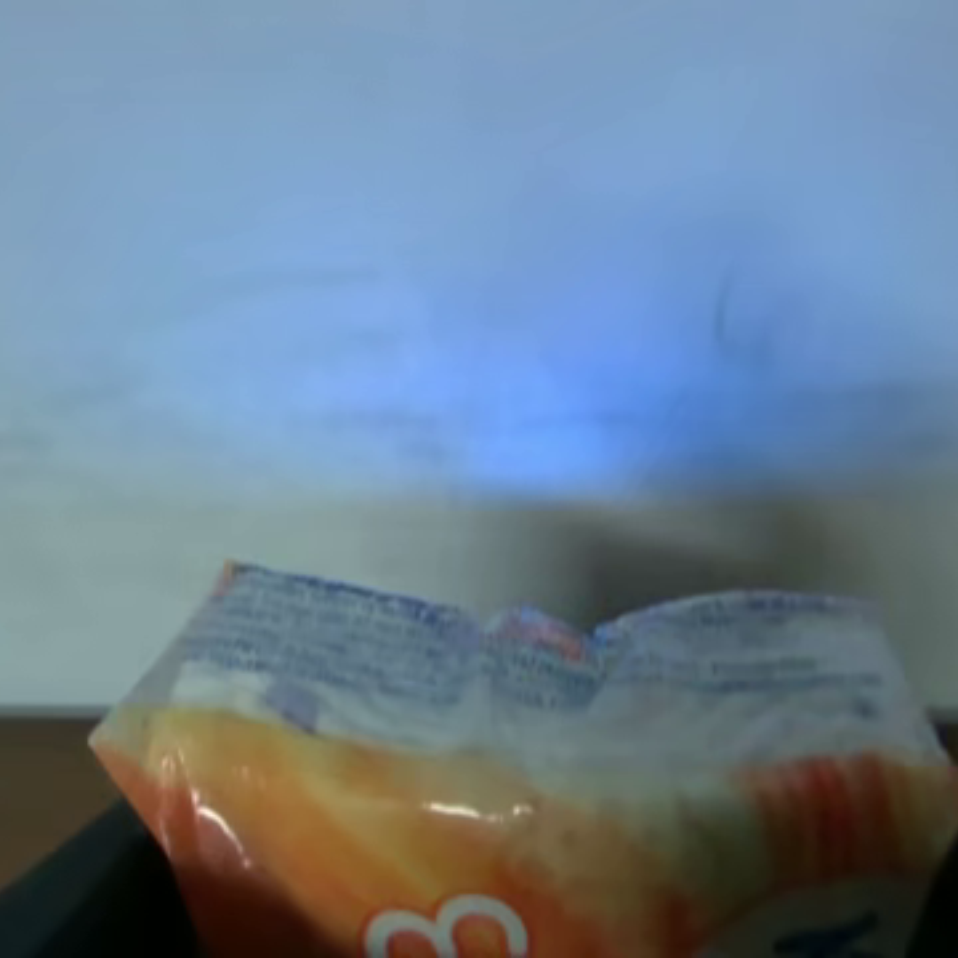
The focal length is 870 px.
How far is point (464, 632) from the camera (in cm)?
7.8
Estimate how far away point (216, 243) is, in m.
0.14
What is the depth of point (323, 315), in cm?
14.6
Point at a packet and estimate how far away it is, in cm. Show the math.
Position in the image: (424, 783)
Endpoints: (102, 761), (948, 761)
Size in pixels = 948 - 102 = 846 px
True size ≈ 6.8 cm
Distance = focal length · true size / size in pixels = 870 · 6.8 / 846 = 7.0 cm
